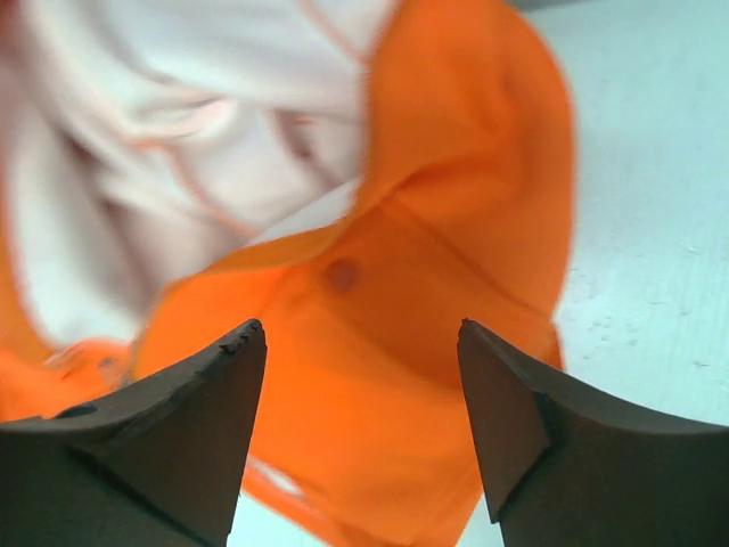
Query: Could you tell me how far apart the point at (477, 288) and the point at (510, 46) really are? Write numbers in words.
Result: thirteen centimetres
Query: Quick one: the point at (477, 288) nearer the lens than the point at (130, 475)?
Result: no
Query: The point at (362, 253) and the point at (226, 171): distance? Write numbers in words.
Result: nine centimetres
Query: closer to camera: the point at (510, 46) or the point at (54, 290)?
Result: the point at (510, 46)
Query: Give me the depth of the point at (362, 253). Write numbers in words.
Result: twenty-four centimetres
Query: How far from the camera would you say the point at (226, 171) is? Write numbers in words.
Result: twenty-four centimetres
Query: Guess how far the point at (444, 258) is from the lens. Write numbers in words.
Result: twenty-four centimetres
